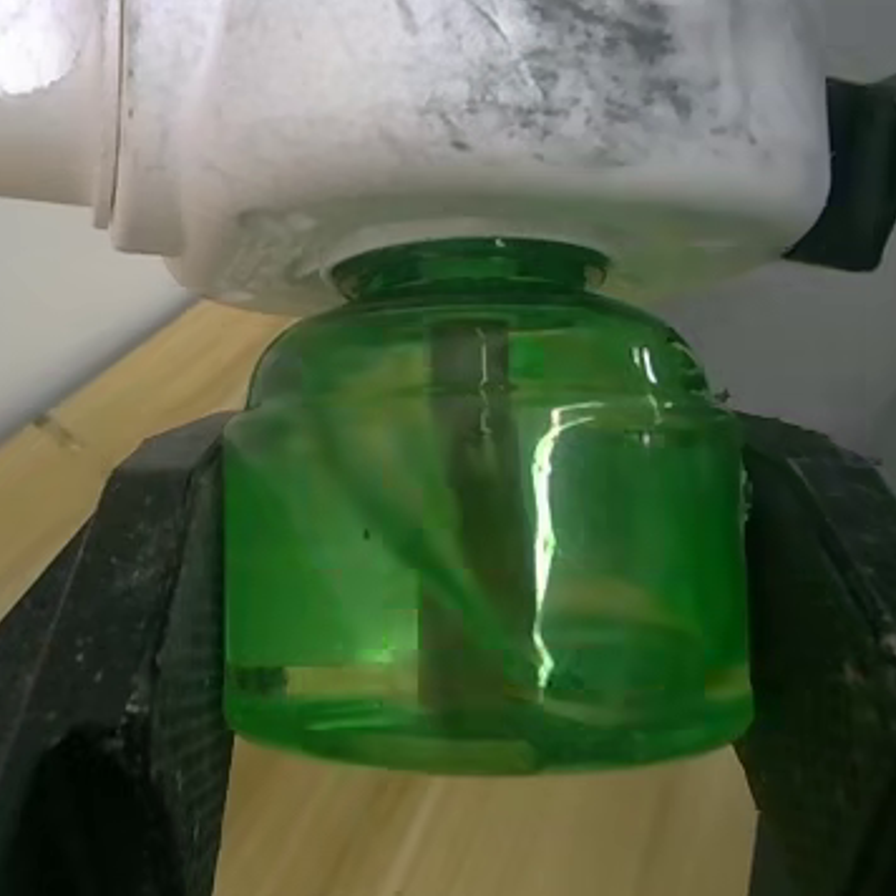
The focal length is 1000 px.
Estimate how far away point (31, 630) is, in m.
0.067
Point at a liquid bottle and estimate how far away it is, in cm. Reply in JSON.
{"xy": [487, 517], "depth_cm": 6.9}
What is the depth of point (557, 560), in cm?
6.8
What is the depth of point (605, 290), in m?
0.087
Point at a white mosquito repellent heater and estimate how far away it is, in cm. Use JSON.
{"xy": [461, 41], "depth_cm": 6.5}
